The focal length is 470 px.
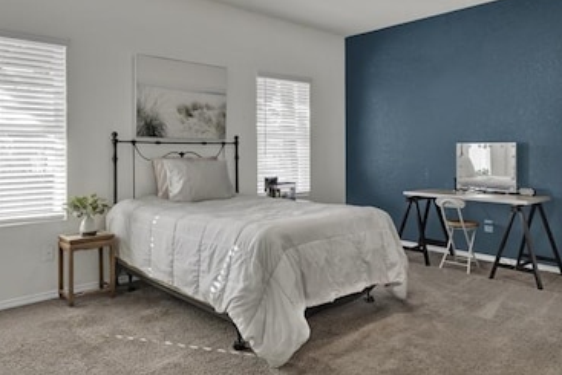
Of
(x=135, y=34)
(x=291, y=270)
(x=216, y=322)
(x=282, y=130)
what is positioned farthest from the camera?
(x=282, y=130)

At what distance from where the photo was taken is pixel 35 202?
381 cm

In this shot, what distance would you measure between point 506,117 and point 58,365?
4.77m

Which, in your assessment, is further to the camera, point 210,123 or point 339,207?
point 210,123

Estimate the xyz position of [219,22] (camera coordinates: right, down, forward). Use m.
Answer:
(-0.68, -1.83, 4.98)

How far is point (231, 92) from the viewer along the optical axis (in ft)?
16.9

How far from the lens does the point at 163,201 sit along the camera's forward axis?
13.6ft

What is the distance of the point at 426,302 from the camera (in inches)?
154

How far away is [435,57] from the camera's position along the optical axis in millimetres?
5631

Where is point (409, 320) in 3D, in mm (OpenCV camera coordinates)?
(918, 941, 3491)

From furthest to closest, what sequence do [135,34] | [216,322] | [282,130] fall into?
[282,130], [135,34], [216,322]

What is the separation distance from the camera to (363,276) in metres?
3.41

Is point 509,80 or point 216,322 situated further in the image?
point 509,80

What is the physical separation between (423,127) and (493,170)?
103 cm

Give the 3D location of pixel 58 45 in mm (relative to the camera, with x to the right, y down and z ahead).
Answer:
(-1898, -1218, 3837)

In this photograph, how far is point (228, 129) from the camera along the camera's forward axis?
16.9ft

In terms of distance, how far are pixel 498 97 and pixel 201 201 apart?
3442 millimetres

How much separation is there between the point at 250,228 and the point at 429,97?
12.2 feet

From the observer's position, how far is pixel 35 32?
3699 mm

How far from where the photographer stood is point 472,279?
4.61 m

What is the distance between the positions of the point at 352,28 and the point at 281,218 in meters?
3.83

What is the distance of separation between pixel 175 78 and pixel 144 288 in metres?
2.03

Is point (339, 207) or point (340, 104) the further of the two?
point (340, 104)
